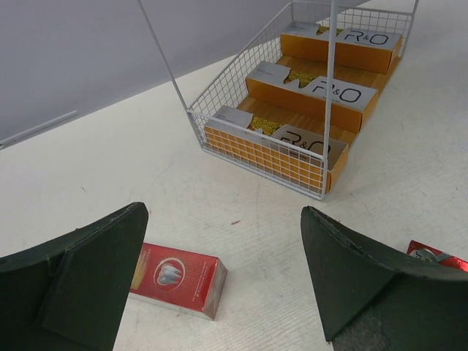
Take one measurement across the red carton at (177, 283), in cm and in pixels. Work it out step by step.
Physical size ~ 5.7 cm
Edges: (171, 308), (186, 251)
Size in the image = sqrt((186 - 171)**2 + (308 - 251)**2) = 59 px
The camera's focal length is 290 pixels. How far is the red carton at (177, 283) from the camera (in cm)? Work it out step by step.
Depth = focal length * physical size / size in the image = 290 * 5.7 / 59 = 28.0 cm
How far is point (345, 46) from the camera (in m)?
0.443
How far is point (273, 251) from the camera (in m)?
0.329
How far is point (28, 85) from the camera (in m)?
0.531
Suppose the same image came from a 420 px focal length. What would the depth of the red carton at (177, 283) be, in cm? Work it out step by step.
Depth = focal length * physical size / size in the image = 420 * 5.7 / 59 = 40.6 cm
